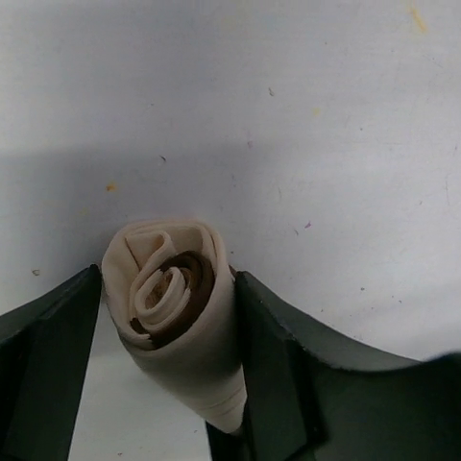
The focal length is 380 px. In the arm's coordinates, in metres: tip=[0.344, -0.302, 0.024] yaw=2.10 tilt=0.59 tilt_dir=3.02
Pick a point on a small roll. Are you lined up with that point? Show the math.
Small roll: at (168, 279)
Going straight down, the gripper lands at: (166, 277)
Offset right in the image ~ -0.003 m
Offset up in the image ~ 0.006 m
Image right, in the arm's axes = (cos(yaw), sin(yaw)) = (cos(2.10), sin(2.10)) = (-0.505, 0.863)
Image up, in the arm's axes = (-sin(yaw), cos(yaw)) = (-0.863, -0.505)
Move = offset right * image right + offset up * image up = -0.003 * (-0.505, 0.863) + 0.006 * (-0.863, -0.505) = (-0.004, -0.006) m
Goal = tip + move = (0.344, -0.302) + (-0.004, -0.006) = (0.340, -0.308) m
Length of the move = sqrt((-0.004)**2 + (-0.006)**2) = 0.007 m
Lined up (within 0.02 m)? 0.007 < 0.02, so yes
